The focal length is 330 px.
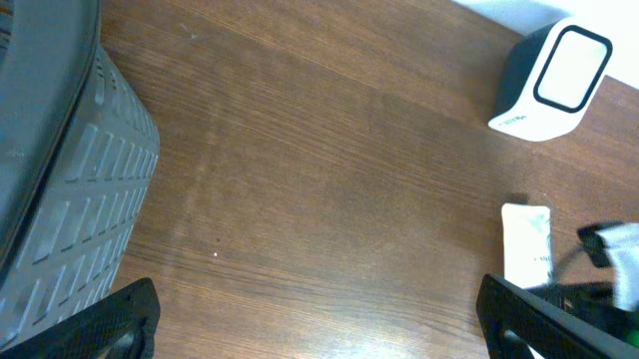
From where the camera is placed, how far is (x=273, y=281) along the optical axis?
373mm

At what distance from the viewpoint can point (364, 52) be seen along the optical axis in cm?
39.9

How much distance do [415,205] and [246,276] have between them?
22.3cm

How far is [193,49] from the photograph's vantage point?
35.8 centimetres

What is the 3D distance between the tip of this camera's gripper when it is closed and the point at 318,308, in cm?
31.1

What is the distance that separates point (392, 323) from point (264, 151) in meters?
0.27

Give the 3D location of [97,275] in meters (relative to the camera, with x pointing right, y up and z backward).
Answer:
(-0.163, -0.069, -0.235)

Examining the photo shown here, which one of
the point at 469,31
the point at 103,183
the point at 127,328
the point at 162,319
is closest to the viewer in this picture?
the point at 127,328

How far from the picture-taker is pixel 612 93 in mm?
476

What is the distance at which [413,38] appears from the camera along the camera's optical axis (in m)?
0.41

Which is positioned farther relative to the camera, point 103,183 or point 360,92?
point 360,92

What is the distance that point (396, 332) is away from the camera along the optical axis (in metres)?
0.40

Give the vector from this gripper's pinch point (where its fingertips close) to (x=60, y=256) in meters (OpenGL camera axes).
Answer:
(-0.127, -0.004, -0.062)

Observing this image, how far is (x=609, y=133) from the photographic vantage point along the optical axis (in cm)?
47.4

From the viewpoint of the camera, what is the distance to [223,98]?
0.36 m

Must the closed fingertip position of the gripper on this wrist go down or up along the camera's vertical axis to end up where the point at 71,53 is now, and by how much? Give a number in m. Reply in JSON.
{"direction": "up", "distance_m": 0.069}

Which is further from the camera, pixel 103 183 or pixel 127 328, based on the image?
pixel 103 183

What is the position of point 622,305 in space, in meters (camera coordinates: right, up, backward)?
(0.276, -0.114, -0.294)

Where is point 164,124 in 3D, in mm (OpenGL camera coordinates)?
(-170, 62, -351)

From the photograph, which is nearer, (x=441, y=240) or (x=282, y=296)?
(x=282, y=296)

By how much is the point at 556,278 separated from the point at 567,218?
86 mm

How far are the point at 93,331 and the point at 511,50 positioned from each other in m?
0.50

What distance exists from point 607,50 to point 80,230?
0.52 meters

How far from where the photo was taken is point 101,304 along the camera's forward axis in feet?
0.25

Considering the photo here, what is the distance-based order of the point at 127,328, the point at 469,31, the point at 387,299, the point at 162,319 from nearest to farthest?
the point at 127,328, the point at 162,319, the point at 387,299, the point at 469,31

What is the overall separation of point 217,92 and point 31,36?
0.29 m

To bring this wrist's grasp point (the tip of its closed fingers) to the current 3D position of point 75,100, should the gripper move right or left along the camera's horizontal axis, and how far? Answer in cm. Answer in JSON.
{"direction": "left", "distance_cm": 7.0}
